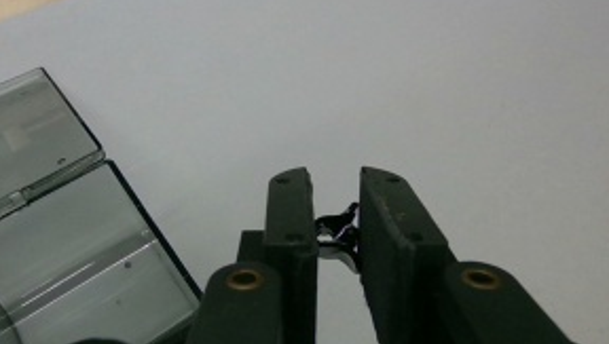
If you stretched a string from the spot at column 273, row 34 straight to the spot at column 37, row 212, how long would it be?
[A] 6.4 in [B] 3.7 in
[A] 6.4 in
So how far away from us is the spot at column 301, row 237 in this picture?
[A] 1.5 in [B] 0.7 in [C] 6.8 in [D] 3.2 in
[D] 3.2 in
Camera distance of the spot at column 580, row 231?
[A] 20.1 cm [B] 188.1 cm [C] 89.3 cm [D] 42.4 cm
[A] 20.1 cm
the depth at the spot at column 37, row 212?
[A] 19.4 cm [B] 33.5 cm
[A] 19.4 cm
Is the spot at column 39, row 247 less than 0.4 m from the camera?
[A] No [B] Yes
[B] Yes
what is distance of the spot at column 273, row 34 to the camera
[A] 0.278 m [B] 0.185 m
[A] 0.278 m
